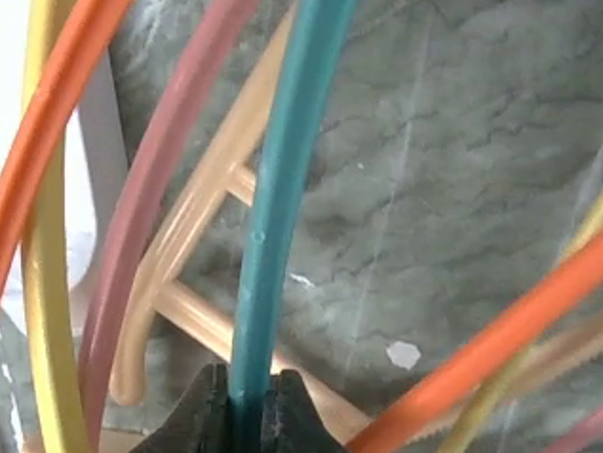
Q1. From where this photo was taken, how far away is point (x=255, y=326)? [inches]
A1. 4.6 in

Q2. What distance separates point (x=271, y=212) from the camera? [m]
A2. 0.112 m

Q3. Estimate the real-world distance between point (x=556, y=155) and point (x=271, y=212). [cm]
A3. 7.9 cm

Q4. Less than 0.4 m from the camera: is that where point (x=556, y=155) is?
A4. yes

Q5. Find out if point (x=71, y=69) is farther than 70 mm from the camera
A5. yes

